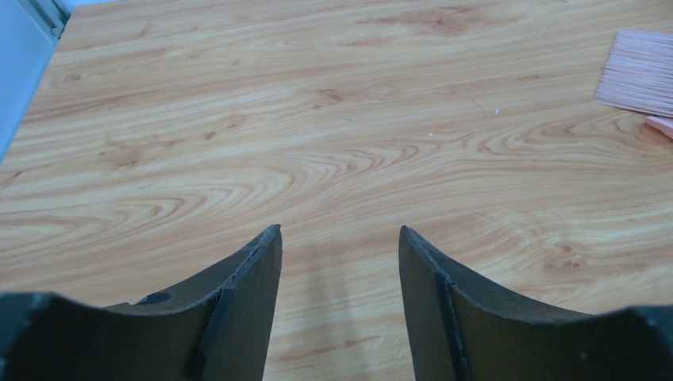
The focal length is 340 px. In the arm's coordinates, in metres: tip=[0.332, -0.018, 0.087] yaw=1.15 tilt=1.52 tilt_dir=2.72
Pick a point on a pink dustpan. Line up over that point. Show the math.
Pink dustpan: pixel (655, 122)
Going straight down, the gripper lands at: (350, 295)
Offset right in the image ~ 0.247 m
Offset up in the image ~ 0.133 m
Image right, in the arm's axes = (cos(yaw), sin(yaw)) = (cos(1.15), sin(1.15)) = (0.408, 0.913)
Image up, in the arm's axes = (-sin(yaw), cos(yaw)) = (-0.913, 0.408)
Move = offset right * image right + offset up * image up = 0.247 * (0.408, 0.913) + 0.133 * (-0.913, 0.408) = (-0.021, 0.280) m
New position = tip + move = (0.332, -0.018) + (-0.021, 0.280) = (0.311, 0.262) m
Length of the move = sqrt((-0.021)**2 + 0.280**2) = 0.281 m
Lined up before the move (within 0.02 m)? 0.281 >= 0.02, so no
